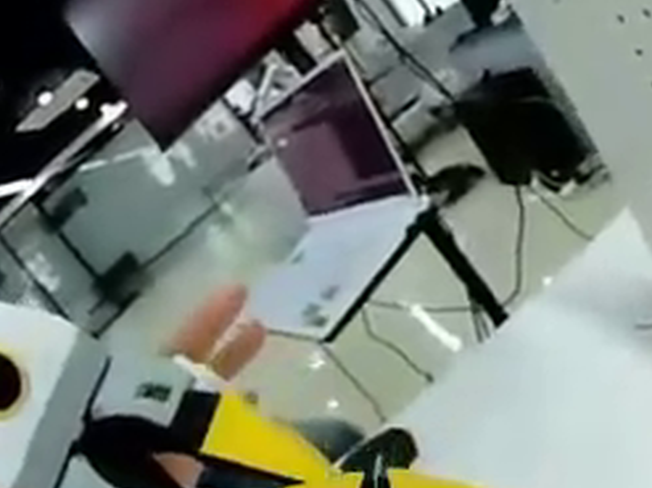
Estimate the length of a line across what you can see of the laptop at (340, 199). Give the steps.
Actual span: about 37.4 cm
Opposite edges: (333, 334), (348, 61)
Span in the image = sqrt((348 - 333)^2 + (334 - 61)^2) = 273 px
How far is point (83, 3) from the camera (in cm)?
84.5
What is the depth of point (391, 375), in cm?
225.1
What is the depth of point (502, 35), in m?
2.51
